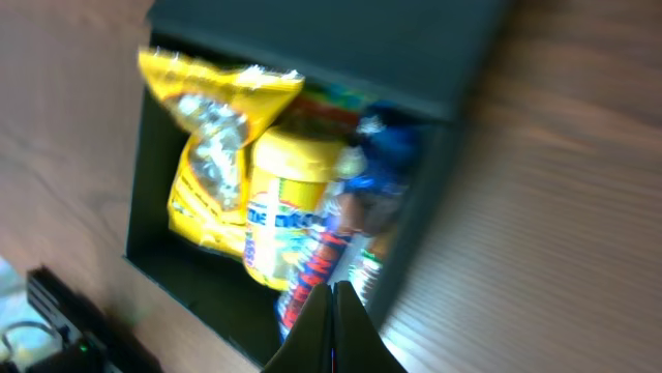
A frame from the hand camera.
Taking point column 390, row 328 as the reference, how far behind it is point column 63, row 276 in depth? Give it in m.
0.26 metres

